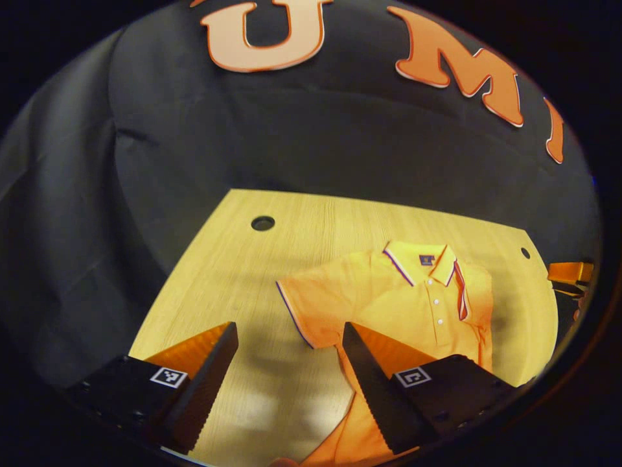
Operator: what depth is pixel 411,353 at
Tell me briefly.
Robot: The camera's distance to pixel 411,353 comes out to 0.094 meters.
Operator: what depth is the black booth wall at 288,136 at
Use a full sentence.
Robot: The camera's distance to the black booth wall at 288,136 comes out to 0.409 meters.
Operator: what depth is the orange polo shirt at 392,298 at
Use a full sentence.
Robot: The camera's distance to the orange polo shirt at 392,298 comes out to 0.326 meters.
